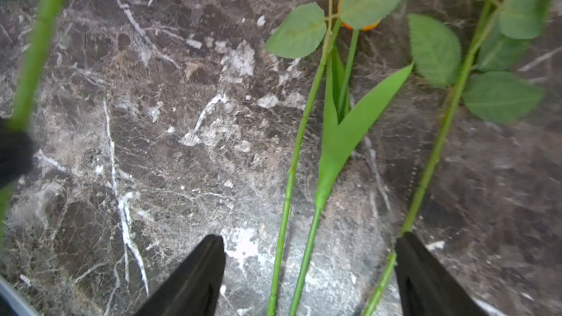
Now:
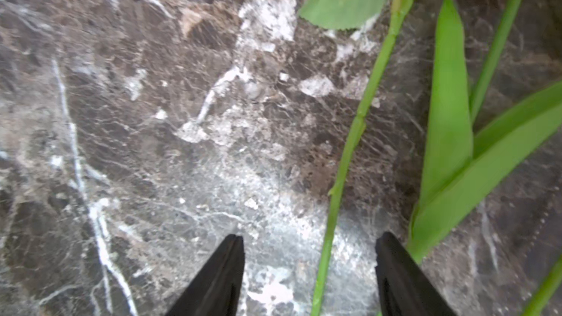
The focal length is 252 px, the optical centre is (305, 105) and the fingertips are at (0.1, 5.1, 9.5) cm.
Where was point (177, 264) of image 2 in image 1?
[177, 236]
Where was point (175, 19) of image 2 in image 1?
[182, 69]
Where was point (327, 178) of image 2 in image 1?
[277, 160]
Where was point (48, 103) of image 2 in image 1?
[97, 130]
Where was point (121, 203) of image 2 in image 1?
[141, 194]
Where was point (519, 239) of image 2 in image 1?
[401, 187]
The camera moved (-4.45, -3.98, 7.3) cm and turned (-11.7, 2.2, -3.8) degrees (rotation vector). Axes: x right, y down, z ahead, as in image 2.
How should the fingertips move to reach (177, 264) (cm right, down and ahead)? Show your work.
In image 1: (177, 236)
Lens distortion: small
With the camera's turn undone = (177, 236) rotated by (11.7, -2.2, 3.8) degrees = (169, 170)
Shift in y = 170 - 264 = -94 px
Pixels from centre = 170 - 105 = 65 px
Depth = (focal length * move down - pixels from centre * move ahead) / shift = (252 * (-3.98) - 65 * 7.3) / (-94) = (-1002.96 - 474.5) / (-94) = -1477.46 / (-94) = 15.7 cm
Right of the camera: about -8.0 cm
Down from the camera: about 9.3 cm
From the fingertips = (right, down, depth) - fingertips = (-8.0, 9.3, 15.7) - (0.1, 5.1, 9.5) = (-8.1, 4.2, 6.2) cm
Between the fingers? no
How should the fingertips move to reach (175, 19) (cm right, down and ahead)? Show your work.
In image 1: (182, 69)
Lens distortion: small, but non-square pixels can throw off triangulation
Depth by eye: about 14.8 cm
Right of the camera: about -7.7 cm
Down from the camera: about -4.7 cm
From the fingertips = (right, down, depth) - fingertips = (-7.7, -4.7, 14.8) - (0.1, 5.1, 9.5) = (-7.8, -9.8, 5.3) cm
Between the fingers? no
